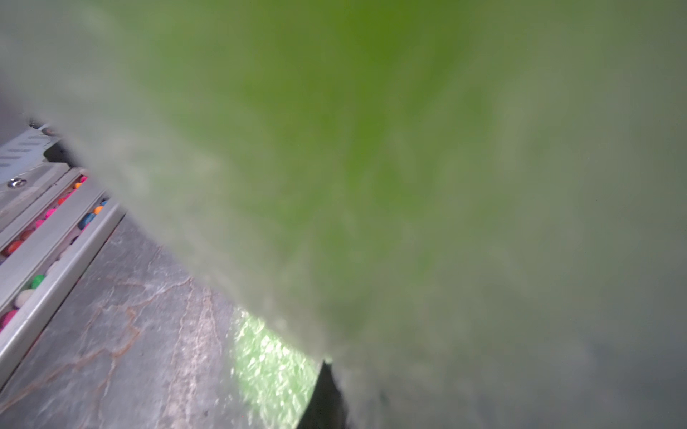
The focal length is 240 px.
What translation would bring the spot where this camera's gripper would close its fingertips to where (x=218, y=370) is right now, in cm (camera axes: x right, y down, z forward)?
(-6.4, 2.4, 2.5)

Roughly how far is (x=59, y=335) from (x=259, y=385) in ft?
0.351

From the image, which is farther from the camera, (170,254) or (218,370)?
(170,254)

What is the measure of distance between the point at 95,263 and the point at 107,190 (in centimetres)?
8.0

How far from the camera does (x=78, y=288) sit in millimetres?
141

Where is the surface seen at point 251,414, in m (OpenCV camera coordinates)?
(-0.042, 0.088, 0.109)

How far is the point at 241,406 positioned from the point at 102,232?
0.155m

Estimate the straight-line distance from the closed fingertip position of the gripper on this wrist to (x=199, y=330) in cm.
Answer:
8.9

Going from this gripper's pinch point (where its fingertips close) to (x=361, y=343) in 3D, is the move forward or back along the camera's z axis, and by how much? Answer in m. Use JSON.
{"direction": "back", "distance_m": 0.026}

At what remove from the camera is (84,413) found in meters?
0.104

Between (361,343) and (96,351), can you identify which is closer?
(361,343)

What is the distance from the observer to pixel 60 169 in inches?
8.23

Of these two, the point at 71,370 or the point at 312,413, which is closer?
the point at 312,413

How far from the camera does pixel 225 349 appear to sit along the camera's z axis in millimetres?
127

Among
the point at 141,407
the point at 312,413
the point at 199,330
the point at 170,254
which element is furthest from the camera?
the point at 170,254

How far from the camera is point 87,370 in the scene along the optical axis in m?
0.115

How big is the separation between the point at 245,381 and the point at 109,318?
84 mm

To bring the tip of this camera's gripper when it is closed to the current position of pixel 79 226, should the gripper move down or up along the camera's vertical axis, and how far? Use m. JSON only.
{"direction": "up", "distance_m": 0.038}

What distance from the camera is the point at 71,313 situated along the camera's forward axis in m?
0.131

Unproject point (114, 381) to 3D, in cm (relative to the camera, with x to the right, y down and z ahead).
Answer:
(-10.8, 7.5, 11.3)

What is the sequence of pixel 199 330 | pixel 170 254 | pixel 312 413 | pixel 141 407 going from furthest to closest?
pixel 170 254 > pixel 199 330 > pixel 141 407 > pixel 312 413

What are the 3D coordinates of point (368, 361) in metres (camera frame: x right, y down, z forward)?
(0.007, 0.041, 0.069)

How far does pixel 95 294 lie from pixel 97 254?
0.033 m

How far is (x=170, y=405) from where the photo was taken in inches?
4.28

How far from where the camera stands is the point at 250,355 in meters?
0.126

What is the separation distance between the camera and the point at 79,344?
0.399ft
